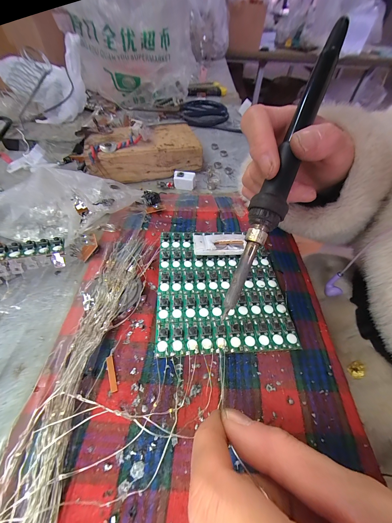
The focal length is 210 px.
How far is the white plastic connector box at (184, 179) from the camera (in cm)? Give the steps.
Endpoints: (173, 180), (196, 180)
Actual size ≈ 2.9 cm
Apparent size = 196 − 173 = 23 px
Distance = focal length × actual size / apparent size = 210 × 2.9 / 23 = 26.5 cm
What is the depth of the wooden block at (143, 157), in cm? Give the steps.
Endpoints: (83, 157), (202, 149)
Actual size ≈ 16.1 cm
Apparent size = √((202 − 83)² + (157 − 149)²) = 119 px
Distance = focal length × actual size / apparent size = 210 × 16.1 / 119 = 28.4 cm
